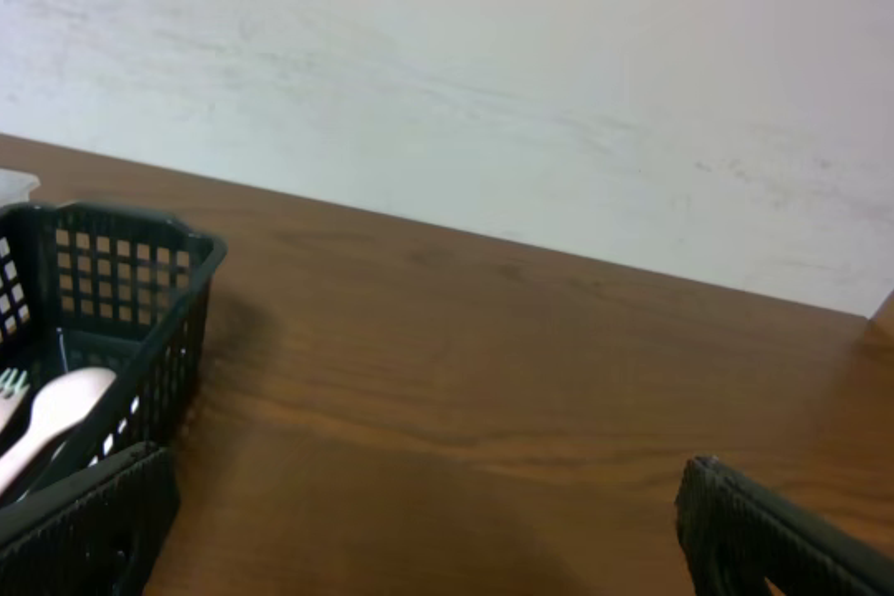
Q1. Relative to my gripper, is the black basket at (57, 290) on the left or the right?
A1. It's left for the black basket at (57, 290).

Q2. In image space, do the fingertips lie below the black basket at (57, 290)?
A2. Yes.

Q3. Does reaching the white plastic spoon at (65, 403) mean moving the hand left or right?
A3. My answer: left.

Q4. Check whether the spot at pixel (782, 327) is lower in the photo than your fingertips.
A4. No.

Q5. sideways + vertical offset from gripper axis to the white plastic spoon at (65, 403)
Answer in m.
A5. Go 0.191 m to the left and 0.099 m down.

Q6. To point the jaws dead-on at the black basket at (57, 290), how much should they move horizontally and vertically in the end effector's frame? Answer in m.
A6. In the end effector's frame, pointing the fingers straight at the black basket at (57, 290) calls for a shift of 0.229 m to the left and 0.064 m down.

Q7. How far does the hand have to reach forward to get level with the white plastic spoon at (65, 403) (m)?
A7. 0.161 m from the fingertips.

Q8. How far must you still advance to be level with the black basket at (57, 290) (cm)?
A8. Approximately 23.0 cm.

